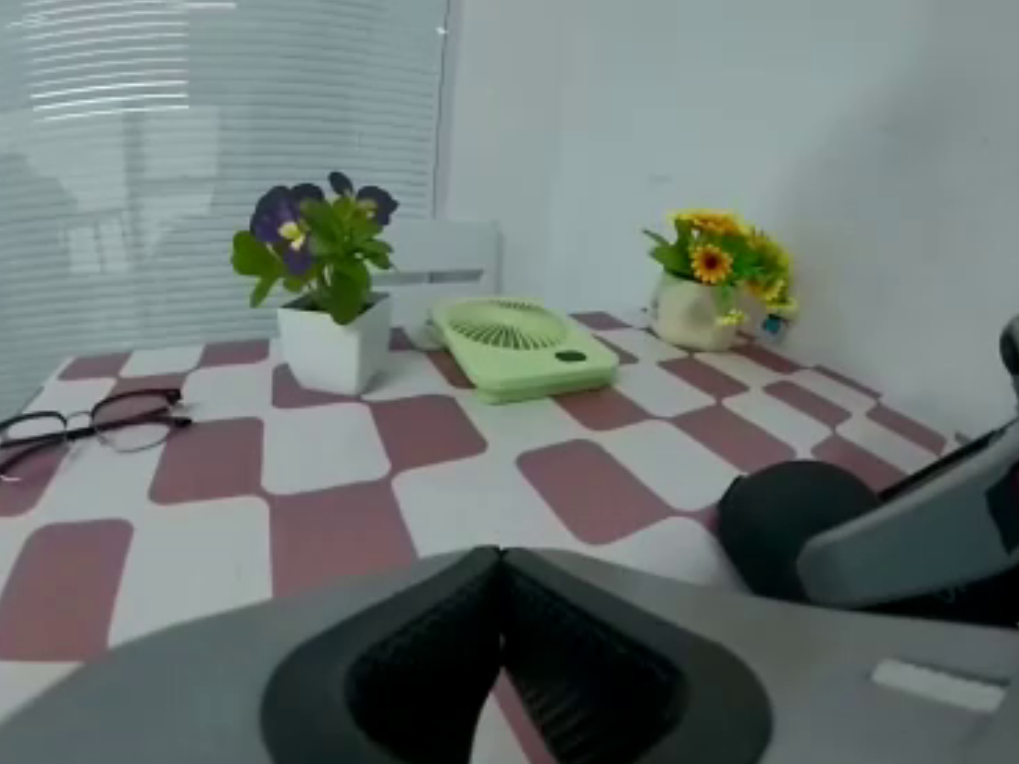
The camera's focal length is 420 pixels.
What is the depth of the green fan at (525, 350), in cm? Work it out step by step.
Real size ≈ 13.7 cm
Edges: (448, 350), (609, 350)
Size in pixels = 609 - 448 = 161 px
Depth = focal length · real size / size in pixels = 420 · 13.7 / 161 = 35.7 cm
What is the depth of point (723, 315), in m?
0.421
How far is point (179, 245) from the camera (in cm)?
64.7
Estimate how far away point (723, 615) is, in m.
0.069
